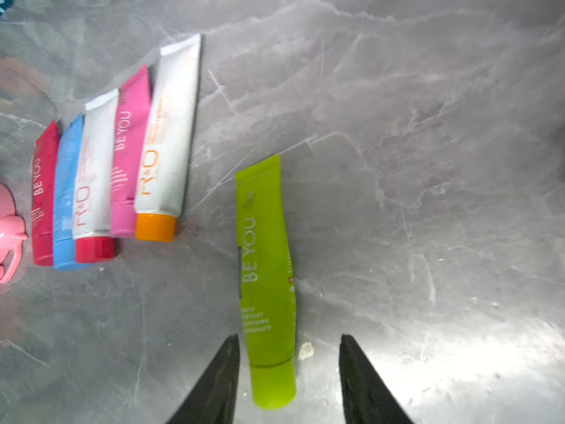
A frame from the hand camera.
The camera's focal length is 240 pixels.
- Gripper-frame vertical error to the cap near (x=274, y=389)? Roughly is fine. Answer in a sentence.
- To line the gripper up with the cap near (x=274, y=389) in its own frame, it must move 7 centimetres down.
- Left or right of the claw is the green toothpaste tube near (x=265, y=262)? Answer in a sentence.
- Horizontally, the green toothpaste tube is offset from the gripper to the left.
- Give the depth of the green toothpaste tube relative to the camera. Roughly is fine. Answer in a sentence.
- The green toothpaste tube has a depth from the camera of 15 centimetres.
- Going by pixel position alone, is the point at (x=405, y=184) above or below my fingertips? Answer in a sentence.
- The point at (x=405, y=184) appears above the fingertips in the 2D image.
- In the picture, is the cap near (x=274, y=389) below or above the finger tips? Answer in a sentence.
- The cap near (x=274, y=389) appears below the finger tips in the picture.
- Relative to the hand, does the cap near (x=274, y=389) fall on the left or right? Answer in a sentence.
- To reach the cap near (x=274, y=389), the hand has to go left.
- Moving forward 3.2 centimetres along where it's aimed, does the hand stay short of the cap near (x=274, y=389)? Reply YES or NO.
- NO.
